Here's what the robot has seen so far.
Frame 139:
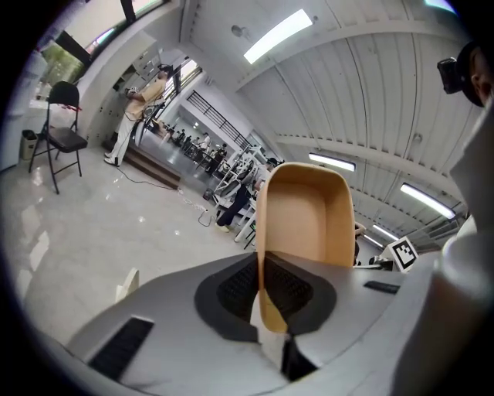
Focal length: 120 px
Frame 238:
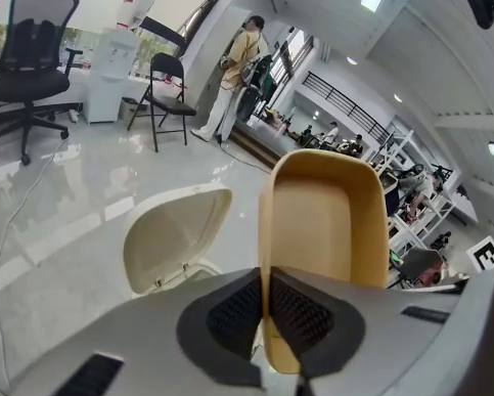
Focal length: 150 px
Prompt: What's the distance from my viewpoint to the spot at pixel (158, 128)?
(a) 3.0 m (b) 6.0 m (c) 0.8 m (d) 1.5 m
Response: (d)

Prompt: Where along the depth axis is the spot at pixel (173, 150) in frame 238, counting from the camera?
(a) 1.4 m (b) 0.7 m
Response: (a)

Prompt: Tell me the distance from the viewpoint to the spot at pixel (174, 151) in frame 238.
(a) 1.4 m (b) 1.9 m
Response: (a)

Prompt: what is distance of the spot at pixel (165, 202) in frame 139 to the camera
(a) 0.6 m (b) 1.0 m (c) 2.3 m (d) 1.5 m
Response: (d)

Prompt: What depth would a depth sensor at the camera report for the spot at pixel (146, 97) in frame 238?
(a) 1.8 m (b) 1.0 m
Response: (b)

